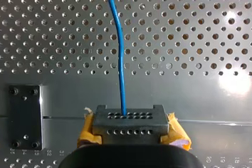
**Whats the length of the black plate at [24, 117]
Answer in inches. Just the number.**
3.9

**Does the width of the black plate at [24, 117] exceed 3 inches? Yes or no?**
no

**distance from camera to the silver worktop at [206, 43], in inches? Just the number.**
11.7

